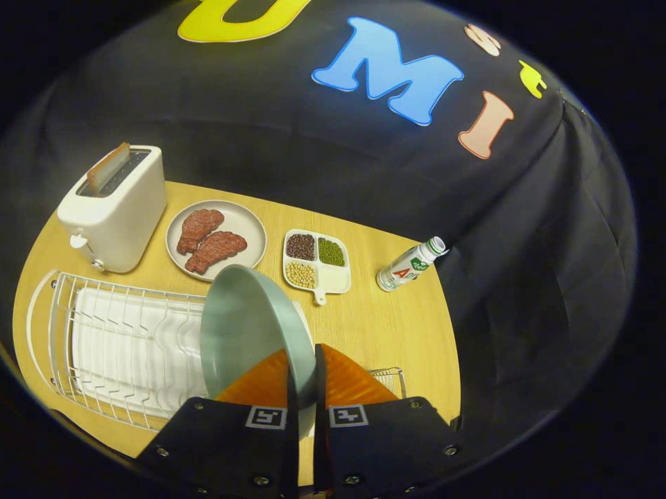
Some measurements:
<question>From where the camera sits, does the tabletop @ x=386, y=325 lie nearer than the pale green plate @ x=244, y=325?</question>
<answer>no</answer>
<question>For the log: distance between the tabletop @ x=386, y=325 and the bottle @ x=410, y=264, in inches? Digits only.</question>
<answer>6.6</answer>
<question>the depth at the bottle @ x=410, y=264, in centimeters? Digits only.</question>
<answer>46.7</answer>
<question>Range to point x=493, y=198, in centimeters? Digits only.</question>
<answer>75.5</answer>
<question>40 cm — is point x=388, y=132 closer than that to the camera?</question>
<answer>no</answer>
